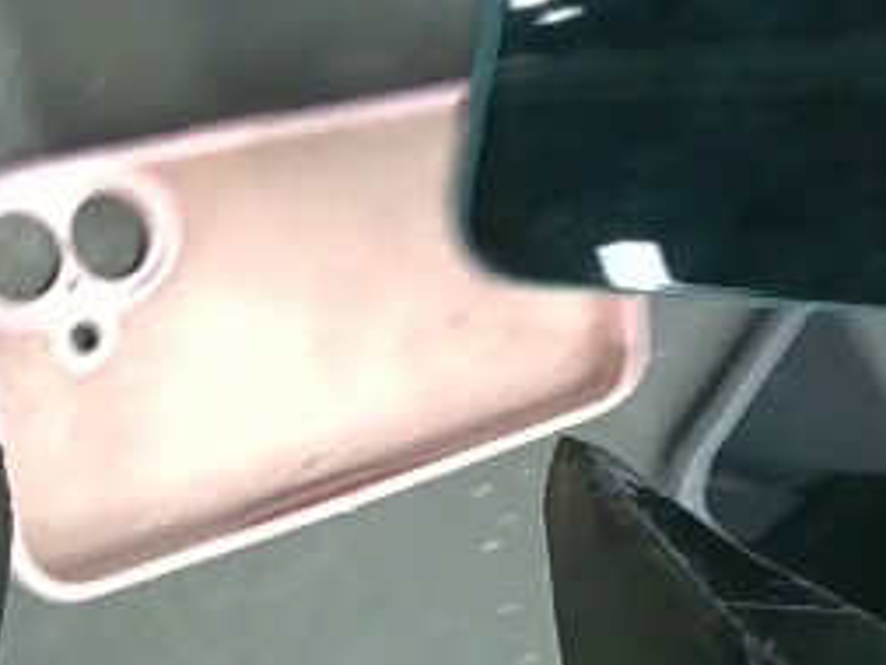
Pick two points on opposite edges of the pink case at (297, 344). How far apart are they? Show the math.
Actual size: about 8.2 cm
Endpoints: (224, 125), (352, 510)
Size in the image = sqrt((352 - 224)^2 + (510 - 125)^2) = 406 px
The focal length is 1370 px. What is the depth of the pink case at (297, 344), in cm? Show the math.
Depth = focal length * actual size / size in the image = 1370 * 8.2 / 406 = 27.7 cm
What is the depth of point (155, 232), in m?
0.251
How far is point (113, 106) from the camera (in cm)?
24.7
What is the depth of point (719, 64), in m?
0.182
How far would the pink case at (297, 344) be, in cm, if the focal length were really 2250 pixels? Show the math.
Depth = focal length * actual size / size in the image = 2250 * 8.2 / 406 = 45.4 cm
